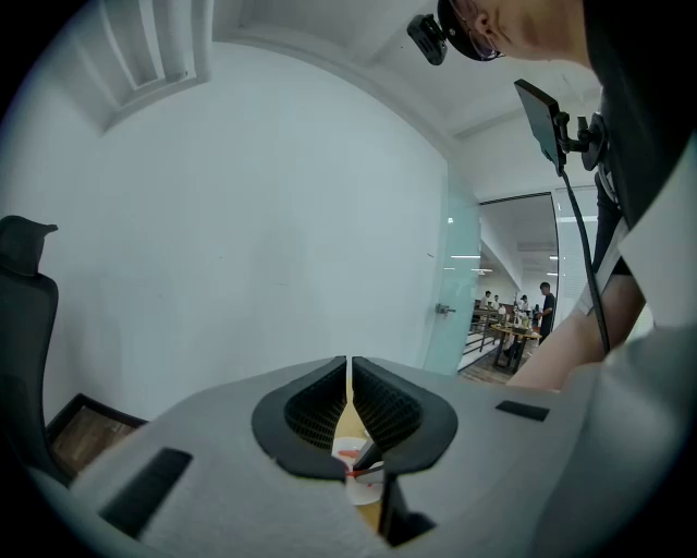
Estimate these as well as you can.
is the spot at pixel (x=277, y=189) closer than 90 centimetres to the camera yes
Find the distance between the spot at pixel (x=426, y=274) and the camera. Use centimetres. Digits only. 118.0
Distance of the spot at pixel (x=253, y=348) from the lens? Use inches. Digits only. 25.2
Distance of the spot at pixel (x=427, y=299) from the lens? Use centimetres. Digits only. 121.0
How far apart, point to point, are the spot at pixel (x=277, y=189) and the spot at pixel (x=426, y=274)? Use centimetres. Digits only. 111.7
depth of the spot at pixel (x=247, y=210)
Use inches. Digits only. 23.7
